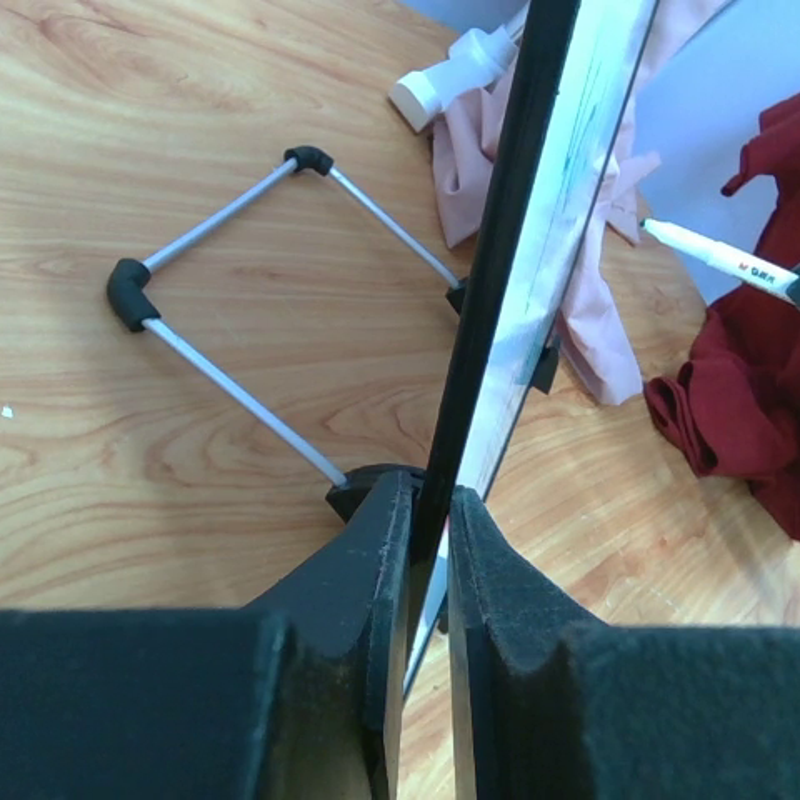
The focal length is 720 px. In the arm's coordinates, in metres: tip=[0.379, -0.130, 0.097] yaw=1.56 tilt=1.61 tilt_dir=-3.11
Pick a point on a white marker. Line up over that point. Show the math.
White marker: pixel (760, 274)
Going straight down, the gripper lands at: (429, 496)
Gap right in the image ~ 0.123 m
Gap up in the image ~ 0.141 m
Image right, in the arm's axes = (cos(yaw), sin(yaw)) = (cos(1.56), sin(1.56)) = (0.011, 1.000)
Image up, in the arm's axes = (-sin(yaw), cos(yaw)) = (-1.000, 0.011)
Move = gap right * image right + gap up * image up = 0.123 * (0.011, 1.000) + 0.141 * (-1.000, 0.011) = (-0.140, 0.125) m
New position = tip + move = (0.379, -0.130) + (-0.140, 0.125) = (0.239, -0.005) m
Length of the move = sqrt((-0.140)**2 + 0.125**2) = 0.188 m
Lined up to begin with (within 0.02 m)? 0.188 >= 0.02, so no
